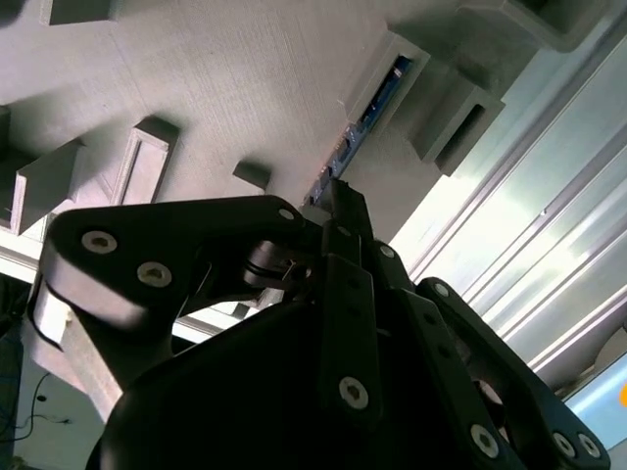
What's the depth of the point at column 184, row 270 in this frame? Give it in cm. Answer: 8.0 cm
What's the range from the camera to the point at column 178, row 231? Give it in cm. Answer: 9.0 cm
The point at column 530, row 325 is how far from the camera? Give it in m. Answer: 0.248 m
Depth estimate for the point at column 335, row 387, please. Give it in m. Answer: 0.065 m
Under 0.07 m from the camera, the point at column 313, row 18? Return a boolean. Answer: false
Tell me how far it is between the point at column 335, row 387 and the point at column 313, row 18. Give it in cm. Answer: 14.2 cm
